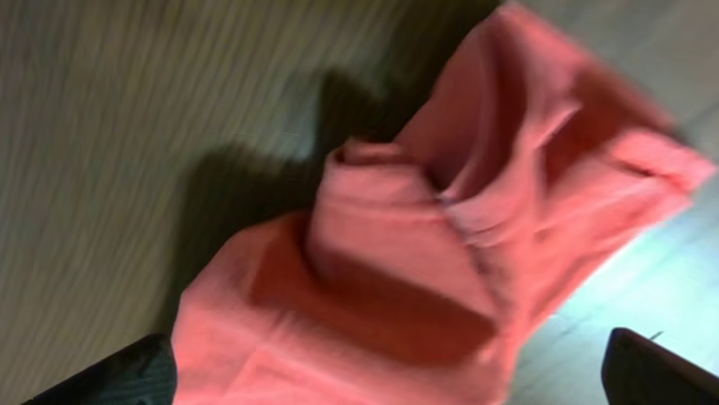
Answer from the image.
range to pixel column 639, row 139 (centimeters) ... 14.7
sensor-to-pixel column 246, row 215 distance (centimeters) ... 18.3
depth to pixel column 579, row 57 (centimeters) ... 15.0
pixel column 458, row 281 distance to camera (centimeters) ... 14.9
